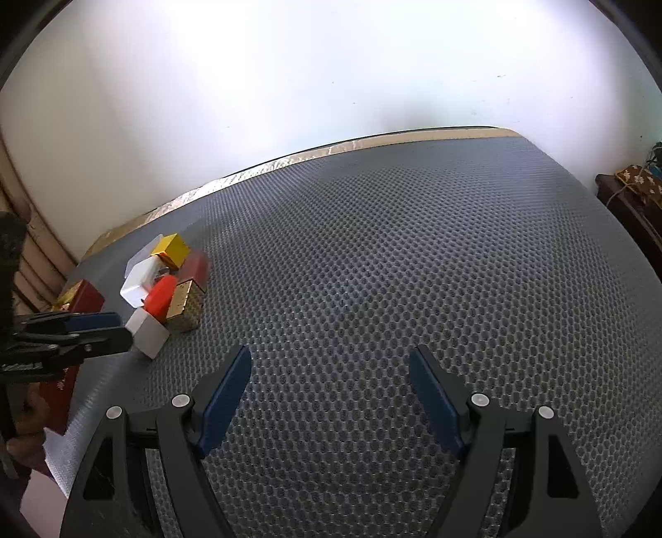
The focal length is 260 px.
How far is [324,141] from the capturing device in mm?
404

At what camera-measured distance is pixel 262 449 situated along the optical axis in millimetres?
121

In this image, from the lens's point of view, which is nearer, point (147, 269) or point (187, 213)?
point (147, 269)

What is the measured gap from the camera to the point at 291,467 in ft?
0.365

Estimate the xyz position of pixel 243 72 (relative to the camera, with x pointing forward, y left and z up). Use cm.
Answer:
(29.8, 14.4, 34.4)

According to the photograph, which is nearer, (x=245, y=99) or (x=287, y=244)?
(x=287, y=244)

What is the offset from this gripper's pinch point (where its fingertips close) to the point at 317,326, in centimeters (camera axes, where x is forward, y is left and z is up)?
(3.9, 1.0, 0.6)

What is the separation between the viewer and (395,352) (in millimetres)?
141

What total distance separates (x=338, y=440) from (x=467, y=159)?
1.063ft

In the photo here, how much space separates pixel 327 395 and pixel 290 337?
0.049m

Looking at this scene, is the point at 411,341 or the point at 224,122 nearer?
the point at 411,341

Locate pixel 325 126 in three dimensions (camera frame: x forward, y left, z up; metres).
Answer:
(0.381, 0.009, 0.265)

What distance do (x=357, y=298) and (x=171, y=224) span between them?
36.7cm

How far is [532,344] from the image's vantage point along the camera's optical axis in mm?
115

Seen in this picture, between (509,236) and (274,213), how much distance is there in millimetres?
240

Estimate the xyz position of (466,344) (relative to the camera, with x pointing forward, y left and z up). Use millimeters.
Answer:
(130, -79, -37)

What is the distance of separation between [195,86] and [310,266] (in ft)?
1.344

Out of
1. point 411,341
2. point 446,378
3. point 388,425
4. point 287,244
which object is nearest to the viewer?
point 446,378

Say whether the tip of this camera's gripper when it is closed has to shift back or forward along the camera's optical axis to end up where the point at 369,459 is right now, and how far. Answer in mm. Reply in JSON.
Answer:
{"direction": "back", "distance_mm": 23}

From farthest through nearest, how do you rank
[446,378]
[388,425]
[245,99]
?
1. [245,99]
2. [388,425]
3. [446,378]

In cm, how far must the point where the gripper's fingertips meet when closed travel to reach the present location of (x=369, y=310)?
4.6

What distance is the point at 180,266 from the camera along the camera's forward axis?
264mm

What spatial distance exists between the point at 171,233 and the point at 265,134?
9.25 inches

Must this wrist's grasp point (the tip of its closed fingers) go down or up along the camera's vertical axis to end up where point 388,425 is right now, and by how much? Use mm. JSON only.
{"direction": "down", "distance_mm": 39}

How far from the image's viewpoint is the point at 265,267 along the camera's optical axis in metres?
0.221

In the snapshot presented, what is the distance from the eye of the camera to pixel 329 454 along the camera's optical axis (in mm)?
113

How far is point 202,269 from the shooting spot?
0.235 metres
